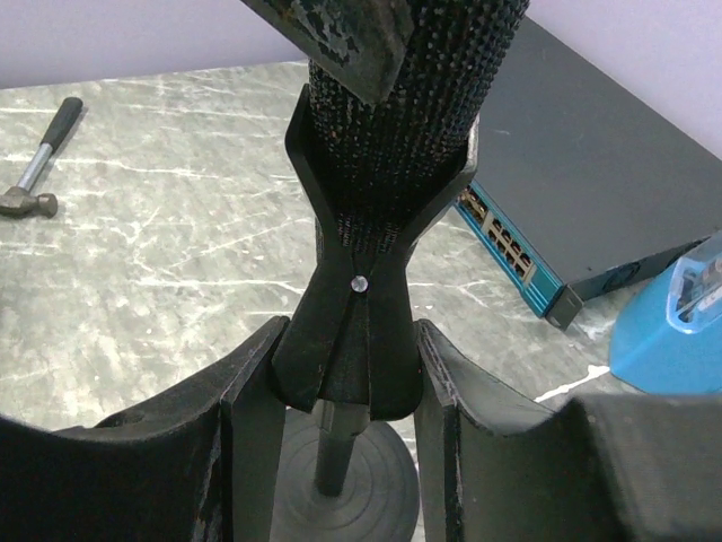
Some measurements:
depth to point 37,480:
41 millimeters
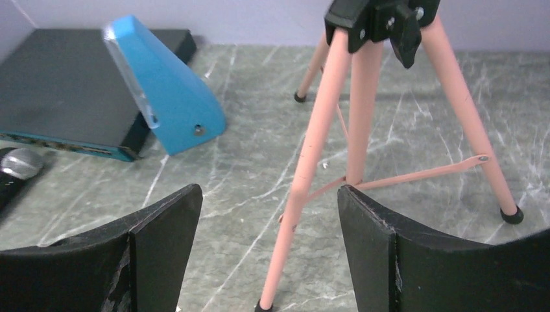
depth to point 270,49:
560 millimeters
